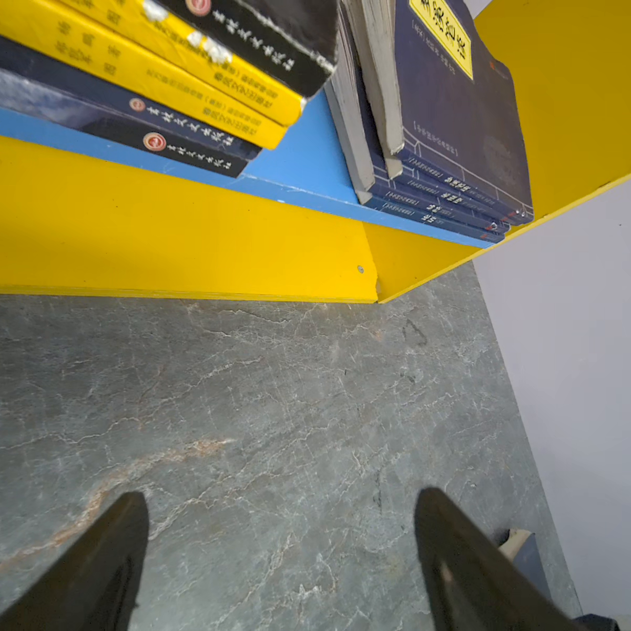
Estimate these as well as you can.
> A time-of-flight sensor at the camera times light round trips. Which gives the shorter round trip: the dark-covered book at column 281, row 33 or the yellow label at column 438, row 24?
the dark-covered book
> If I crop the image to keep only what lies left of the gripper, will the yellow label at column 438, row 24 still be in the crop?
no
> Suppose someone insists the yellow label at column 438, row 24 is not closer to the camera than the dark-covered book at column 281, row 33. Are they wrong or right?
right
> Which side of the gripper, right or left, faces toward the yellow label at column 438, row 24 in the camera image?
right
